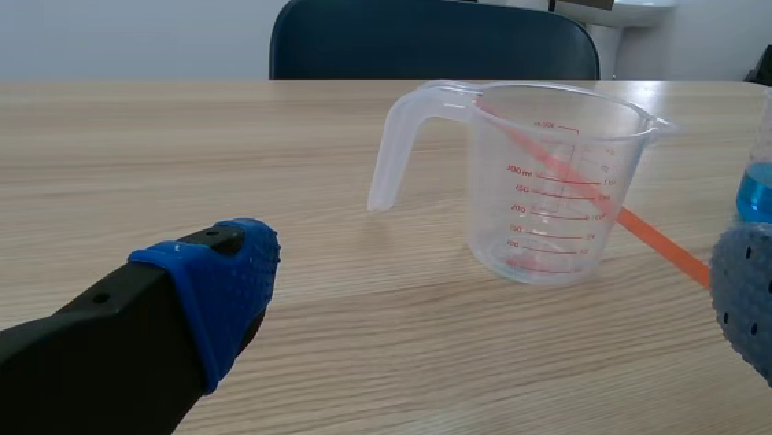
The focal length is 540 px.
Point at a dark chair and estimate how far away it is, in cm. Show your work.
Location: (432, 36)
Edge pixels: (272, 35), (588, 35)
Span in the image = 588 − 272 = 316 px
Physical span ≈ 42.6 cm
Distance = focal length × physical span / span in the image = 540 × 42.6 / 316 = 72.8 cm
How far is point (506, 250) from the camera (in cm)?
27.7
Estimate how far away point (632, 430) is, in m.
0.207
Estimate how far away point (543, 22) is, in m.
0.752
